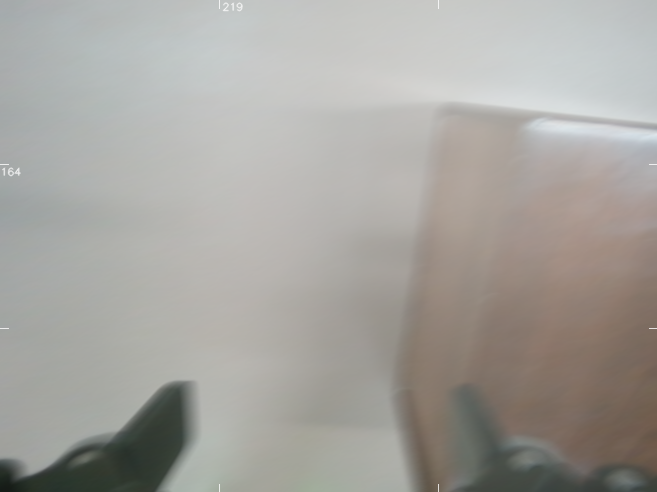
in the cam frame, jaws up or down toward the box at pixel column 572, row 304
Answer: Up
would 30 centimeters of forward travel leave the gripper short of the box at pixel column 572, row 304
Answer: Nope
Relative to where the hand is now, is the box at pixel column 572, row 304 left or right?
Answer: Right
